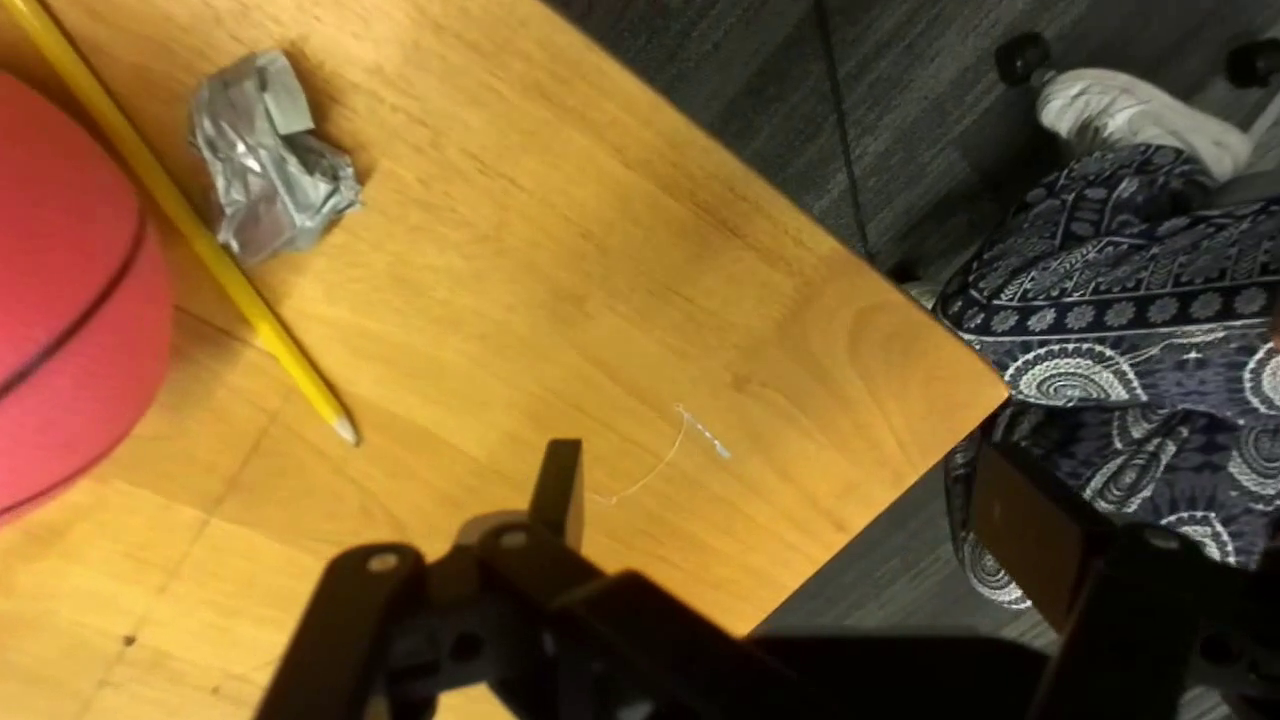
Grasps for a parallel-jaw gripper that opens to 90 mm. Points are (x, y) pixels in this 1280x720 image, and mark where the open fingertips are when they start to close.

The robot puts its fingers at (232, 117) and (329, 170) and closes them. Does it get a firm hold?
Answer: No

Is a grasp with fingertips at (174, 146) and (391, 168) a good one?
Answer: Yes

